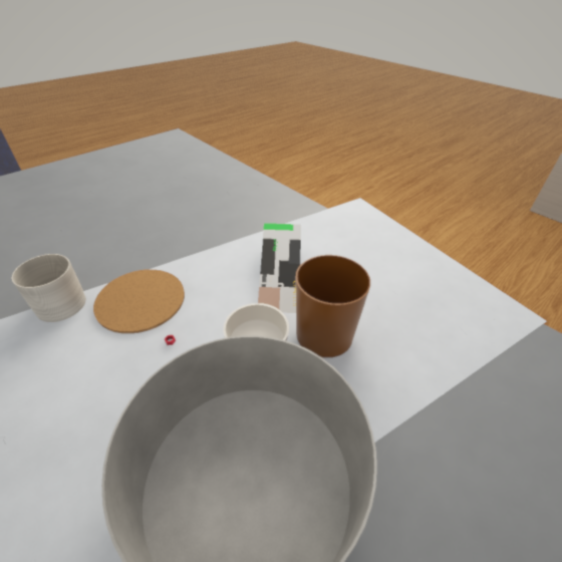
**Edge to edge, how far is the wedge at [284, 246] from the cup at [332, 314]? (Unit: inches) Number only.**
0.4

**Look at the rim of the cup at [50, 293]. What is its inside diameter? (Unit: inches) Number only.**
2.0

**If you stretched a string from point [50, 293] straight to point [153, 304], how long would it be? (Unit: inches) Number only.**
3.8

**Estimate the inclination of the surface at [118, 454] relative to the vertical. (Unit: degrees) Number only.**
1

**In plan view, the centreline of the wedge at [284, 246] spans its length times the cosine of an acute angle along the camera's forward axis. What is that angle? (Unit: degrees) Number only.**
1

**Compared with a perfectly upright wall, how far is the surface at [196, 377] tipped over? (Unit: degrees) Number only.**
3

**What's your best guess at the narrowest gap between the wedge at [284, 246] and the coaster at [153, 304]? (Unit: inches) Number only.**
3.3

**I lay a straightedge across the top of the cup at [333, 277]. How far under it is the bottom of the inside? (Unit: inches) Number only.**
3.0

